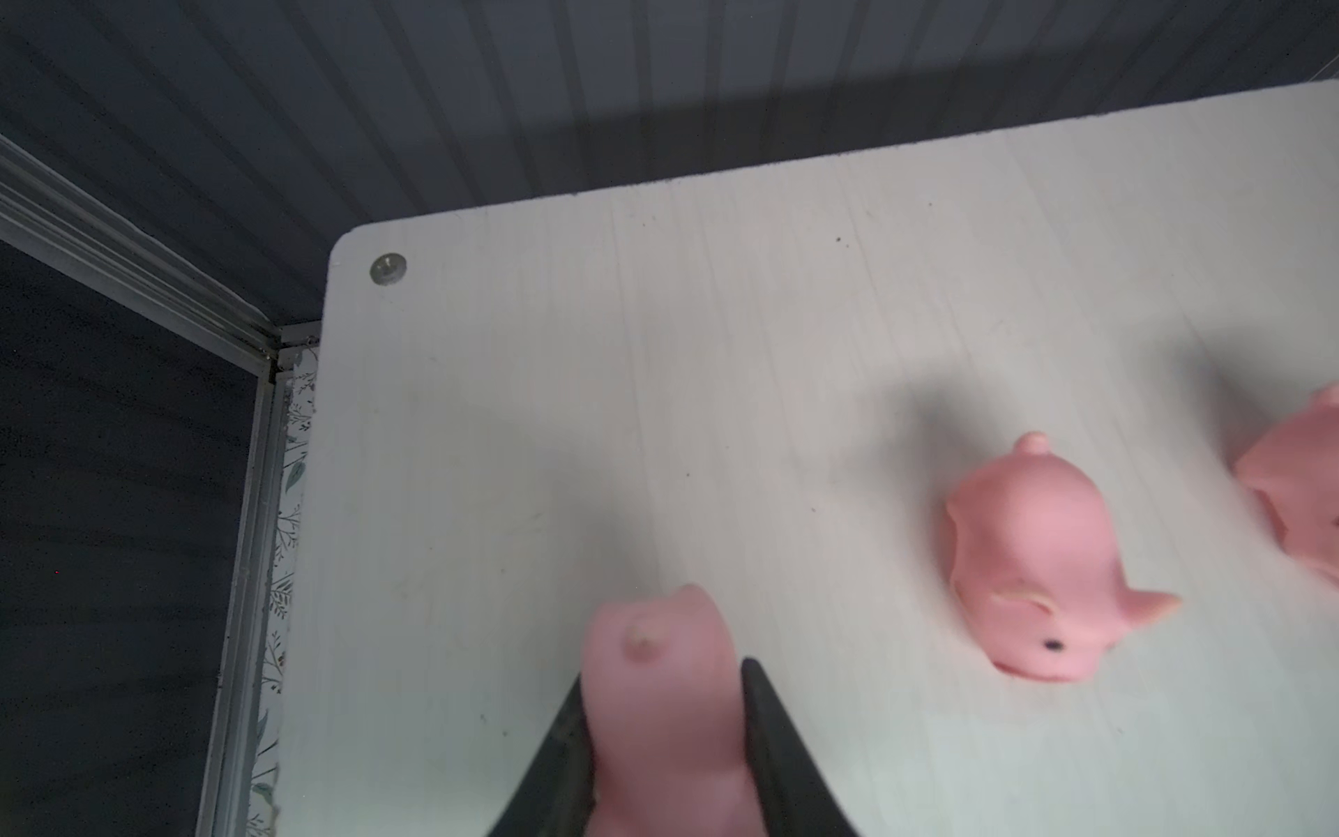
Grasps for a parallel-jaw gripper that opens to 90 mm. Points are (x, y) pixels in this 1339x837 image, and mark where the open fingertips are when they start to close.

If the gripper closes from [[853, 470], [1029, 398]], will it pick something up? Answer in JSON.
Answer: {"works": false, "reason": "slips"}

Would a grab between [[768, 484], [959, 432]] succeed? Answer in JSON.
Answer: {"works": false, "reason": "finger_hits_object"}

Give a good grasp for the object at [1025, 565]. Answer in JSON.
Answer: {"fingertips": [[870, 610], [1149, 527]]}

